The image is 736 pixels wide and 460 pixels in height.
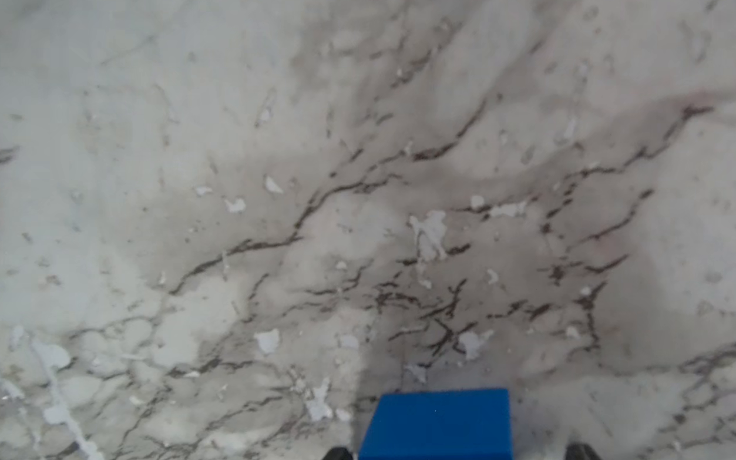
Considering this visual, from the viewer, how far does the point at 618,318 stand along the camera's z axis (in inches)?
2.99

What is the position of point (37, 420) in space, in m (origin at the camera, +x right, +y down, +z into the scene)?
(-0.091, 0.051, 0.131)

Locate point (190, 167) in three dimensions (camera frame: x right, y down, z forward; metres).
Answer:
(-0.037, -0.013, 0.098)

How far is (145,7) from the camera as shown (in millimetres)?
92

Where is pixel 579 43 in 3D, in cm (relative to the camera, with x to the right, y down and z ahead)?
(3.9, -3.2, 6.8)

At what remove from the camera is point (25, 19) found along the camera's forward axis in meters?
0.100

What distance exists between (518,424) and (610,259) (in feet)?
0.142

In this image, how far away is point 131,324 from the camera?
113 millimetres

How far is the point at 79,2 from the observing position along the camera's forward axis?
0.315 ft

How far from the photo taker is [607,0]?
0.213ft

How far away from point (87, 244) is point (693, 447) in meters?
0.151

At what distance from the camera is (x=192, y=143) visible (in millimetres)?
96

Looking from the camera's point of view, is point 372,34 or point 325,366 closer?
point 372,34

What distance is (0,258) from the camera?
11.9 cm

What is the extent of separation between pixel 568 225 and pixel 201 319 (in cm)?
8.9

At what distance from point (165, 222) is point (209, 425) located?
0.052m

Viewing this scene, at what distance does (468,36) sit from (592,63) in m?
0.024

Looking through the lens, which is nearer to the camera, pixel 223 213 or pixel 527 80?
pixel 527 80

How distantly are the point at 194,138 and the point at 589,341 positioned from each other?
96mm

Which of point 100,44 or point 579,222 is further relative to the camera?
point 100,44

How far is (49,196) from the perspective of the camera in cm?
11.0
